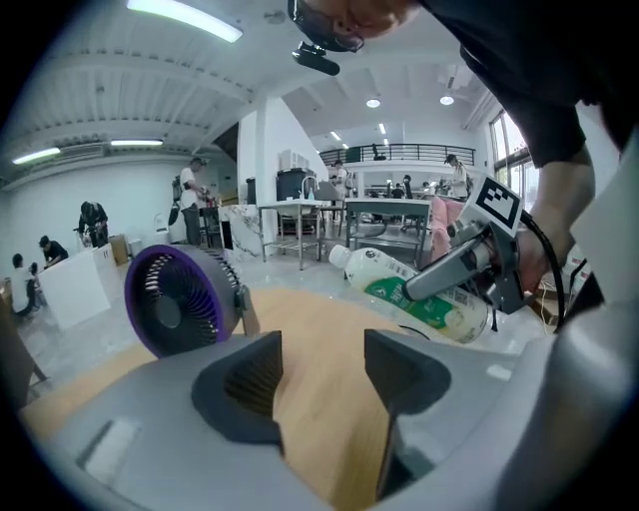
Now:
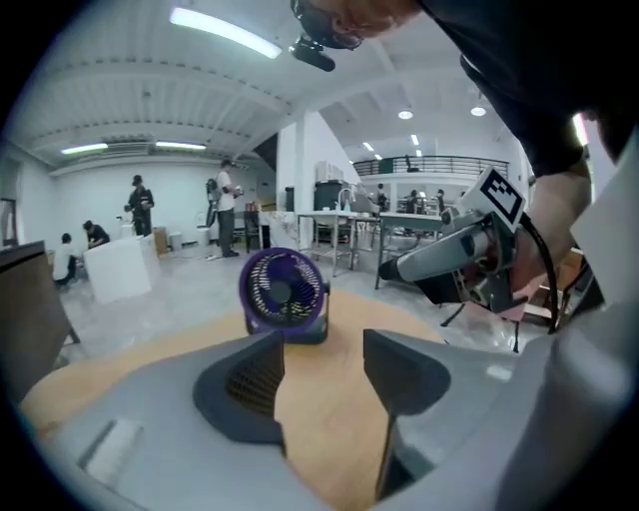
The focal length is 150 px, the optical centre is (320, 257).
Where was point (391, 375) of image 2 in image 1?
on the gripper
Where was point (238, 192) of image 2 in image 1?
[195, 187]
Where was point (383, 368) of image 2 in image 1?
on the gripper
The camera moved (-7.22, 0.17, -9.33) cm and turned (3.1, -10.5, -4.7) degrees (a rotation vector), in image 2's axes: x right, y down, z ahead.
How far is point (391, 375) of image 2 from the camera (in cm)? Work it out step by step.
Same point in image 1: it moves with the camera, so can't triangulate
Depth by eye ≈ 6.7 cm
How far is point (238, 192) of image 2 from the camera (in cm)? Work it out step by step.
Same point in image 1: (195, 187)
Lens distortion: too large to triangulate
Depth by eye ≈ 247.0 cm
